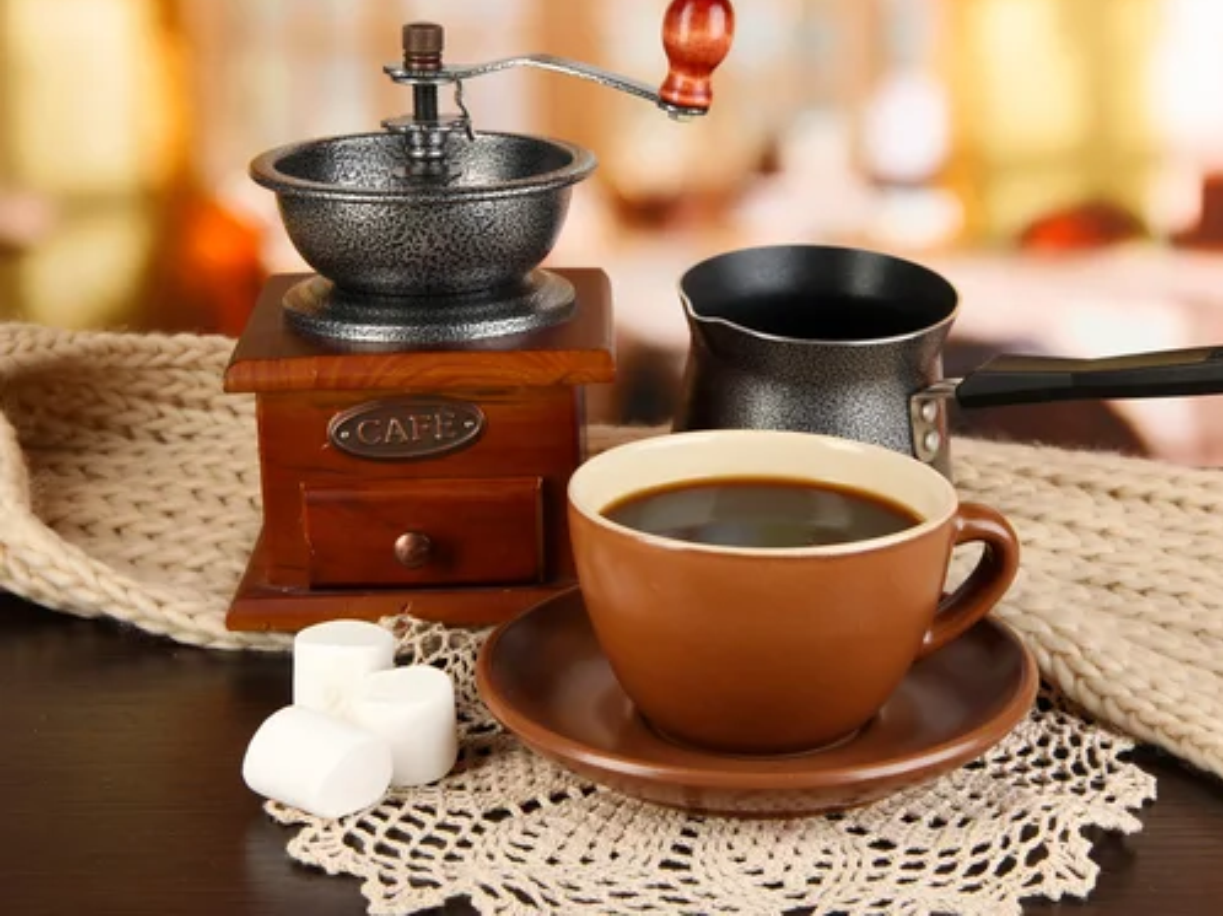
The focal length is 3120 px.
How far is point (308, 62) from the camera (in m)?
1.21
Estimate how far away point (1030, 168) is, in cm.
123.5
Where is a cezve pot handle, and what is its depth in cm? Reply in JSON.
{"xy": [1118, 379], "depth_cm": 93.7}
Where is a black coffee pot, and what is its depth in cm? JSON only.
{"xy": [895, 345], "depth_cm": 95.4}
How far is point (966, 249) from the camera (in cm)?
123.9
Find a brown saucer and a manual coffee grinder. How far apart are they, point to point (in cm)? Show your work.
Brown saucer: at (664, 772), depth ≈ 82.5 cm
Manual coffee grinder: at (433, 349), depth ≈ 95.8 cm
Gap in the image plane ≈ 13.7 cm
Depth gap = 95.8 - 82.5 = 13.3 cm
Straight-line distance = √(gap in the image plane² + depth gap²) = √(13.7² + 13.3²) = 19.1 cm
